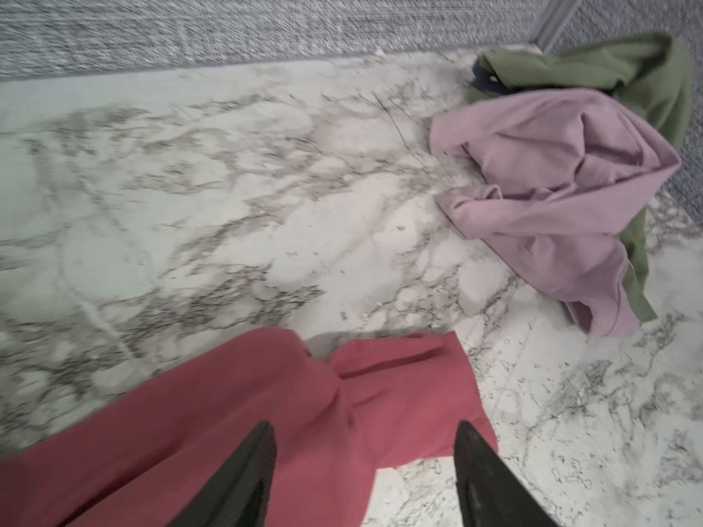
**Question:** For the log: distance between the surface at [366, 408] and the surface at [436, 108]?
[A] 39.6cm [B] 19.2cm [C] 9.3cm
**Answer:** A

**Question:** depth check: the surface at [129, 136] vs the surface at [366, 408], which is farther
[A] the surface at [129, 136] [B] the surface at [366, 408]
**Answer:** A

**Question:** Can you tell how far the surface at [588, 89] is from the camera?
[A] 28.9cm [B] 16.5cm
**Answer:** A

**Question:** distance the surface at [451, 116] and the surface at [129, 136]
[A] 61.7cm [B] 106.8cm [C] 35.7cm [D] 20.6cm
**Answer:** C

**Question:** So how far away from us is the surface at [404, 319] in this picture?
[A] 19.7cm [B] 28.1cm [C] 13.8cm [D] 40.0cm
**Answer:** B

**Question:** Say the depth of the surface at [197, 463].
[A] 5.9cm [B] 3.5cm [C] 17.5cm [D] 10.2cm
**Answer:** C

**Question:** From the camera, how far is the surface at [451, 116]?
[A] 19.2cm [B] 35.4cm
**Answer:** B

